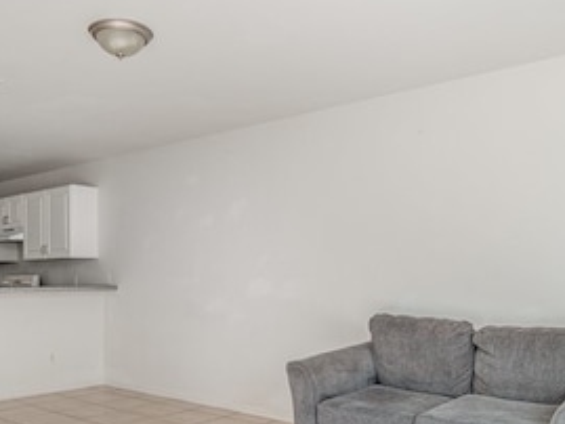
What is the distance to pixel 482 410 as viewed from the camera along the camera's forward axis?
9.18 ft

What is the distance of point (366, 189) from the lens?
412 cm

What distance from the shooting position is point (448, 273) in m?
3.70

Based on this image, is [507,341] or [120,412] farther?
[120,412]

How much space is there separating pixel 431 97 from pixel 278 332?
203cm

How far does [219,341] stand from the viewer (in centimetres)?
491

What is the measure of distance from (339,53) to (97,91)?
1.64 meters

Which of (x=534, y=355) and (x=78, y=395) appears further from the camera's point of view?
(x=78, y=395)

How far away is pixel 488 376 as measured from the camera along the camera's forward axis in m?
3.15

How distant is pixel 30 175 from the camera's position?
22.8ft

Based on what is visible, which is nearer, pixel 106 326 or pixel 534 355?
pixel 534 355

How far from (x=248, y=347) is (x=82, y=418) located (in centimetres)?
144

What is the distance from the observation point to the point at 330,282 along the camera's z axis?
4245 mm

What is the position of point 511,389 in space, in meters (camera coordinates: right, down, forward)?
(1.21, 0.95, 3.05)

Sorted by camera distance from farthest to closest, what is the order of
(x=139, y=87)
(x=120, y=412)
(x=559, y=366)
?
1. (x=120, y=412)
2. (x=139, y=87)
3. (x=559, y=366)

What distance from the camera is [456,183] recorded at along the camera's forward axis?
3721mm

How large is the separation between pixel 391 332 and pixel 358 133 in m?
1.45

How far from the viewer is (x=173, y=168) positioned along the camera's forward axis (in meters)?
5.40

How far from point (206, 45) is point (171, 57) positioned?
0.28 meters

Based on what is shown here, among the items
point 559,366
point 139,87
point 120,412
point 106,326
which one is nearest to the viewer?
point 559,366

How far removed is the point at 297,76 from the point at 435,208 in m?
1.20

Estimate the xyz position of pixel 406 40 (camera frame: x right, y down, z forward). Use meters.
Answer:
(0.64, -0.87, 3.18)

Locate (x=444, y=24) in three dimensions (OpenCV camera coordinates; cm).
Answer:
(78, -89, 298)
